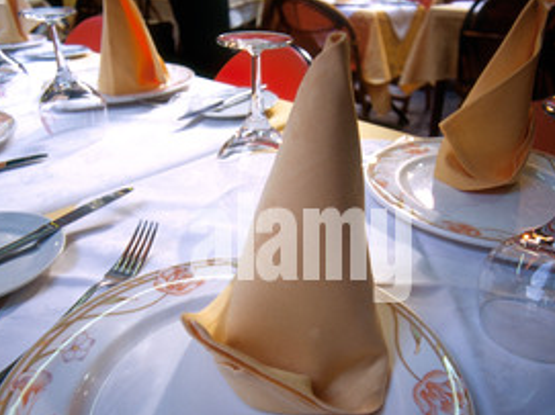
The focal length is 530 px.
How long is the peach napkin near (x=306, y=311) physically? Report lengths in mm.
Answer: 187
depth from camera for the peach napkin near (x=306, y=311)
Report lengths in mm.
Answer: 262
